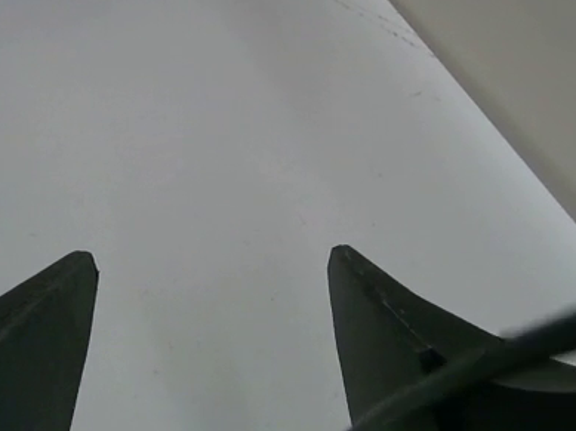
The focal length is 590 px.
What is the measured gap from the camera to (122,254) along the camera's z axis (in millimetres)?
417

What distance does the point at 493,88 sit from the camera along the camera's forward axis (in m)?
0.643

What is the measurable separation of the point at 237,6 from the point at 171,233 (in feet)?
0.998

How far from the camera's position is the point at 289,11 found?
25.40 inches

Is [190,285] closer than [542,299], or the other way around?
[190,285]

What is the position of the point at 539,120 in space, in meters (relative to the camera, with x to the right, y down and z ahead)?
(0.253, -0.096, 0.611)

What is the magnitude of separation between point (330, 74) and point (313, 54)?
0.032 meters

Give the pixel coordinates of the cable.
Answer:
(467, 382)

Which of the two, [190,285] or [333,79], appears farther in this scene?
[333,79]

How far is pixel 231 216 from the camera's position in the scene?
1.529 feet

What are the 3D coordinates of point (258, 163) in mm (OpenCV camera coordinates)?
(-26, -45, 507)

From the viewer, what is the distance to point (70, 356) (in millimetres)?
124

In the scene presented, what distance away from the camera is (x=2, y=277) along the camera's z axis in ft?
1.242

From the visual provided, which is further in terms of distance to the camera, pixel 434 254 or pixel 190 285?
pixel 434 254

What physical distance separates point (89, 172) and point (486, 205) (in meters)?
0.360

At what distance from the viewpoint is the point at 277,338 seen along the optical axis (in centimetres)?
42.0

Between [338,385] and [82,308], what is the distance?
308 millimetres

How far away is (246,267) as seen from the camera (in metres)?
0.445
